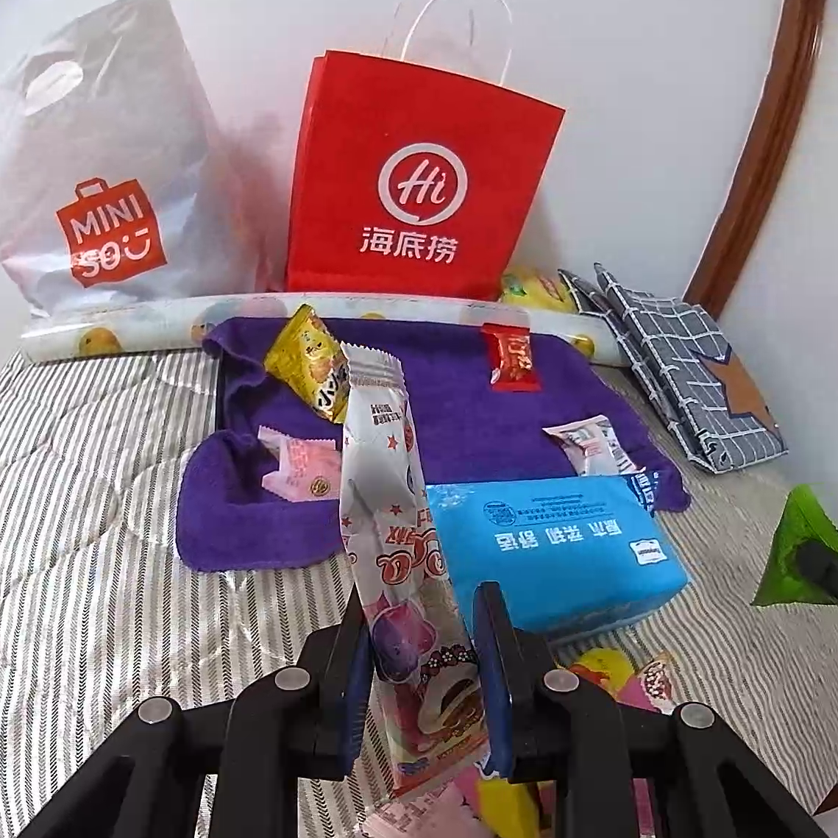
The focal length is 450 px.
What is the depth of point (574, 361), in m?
0.432
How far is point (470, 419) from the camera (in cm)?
36.5
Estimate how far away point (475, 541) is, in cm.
20.2
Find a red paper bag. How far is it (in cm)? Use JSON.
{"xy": [419, 165], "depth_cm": 34.0}
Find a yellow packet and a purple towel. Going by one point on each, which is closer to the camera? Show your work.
Yellow packet: at (305, 354), depth ≈ 30.5 cm
Purple towel: at (477, 434), depth ≈ 35.3 cm
Depths: 30.5 < 35.3
Closer: yellow packet
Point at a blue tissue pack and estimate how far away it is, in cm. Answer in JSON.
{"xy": [579, 560], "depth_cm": 20.9}
